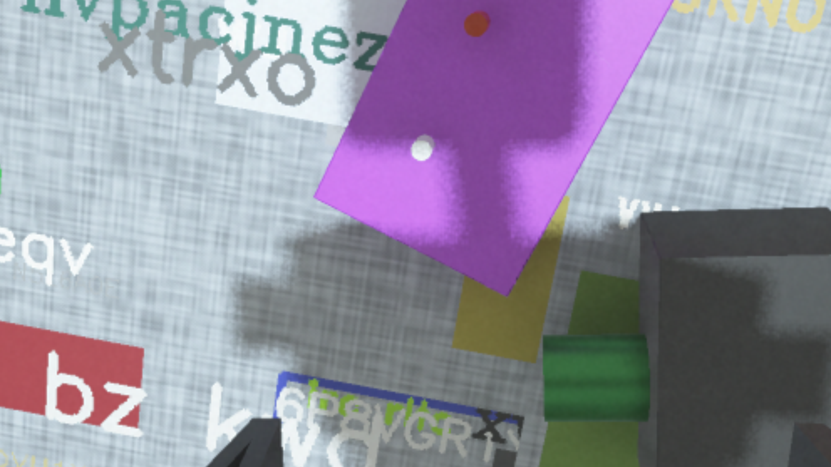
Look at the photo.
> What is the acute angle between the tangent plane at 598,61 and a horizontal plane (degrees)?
0°
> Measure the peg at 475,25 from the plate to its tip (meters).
0.015 m
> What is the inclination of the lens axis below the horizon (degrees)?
74°
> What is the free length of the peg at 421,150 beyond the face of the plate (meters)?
0.008 m
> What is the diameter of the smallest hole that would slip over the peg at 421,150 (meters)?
0.005 m
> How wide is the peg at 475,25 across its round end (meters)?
0.005 m
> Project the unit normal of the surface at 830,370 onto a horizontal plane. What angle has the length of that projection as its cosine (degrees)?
90°
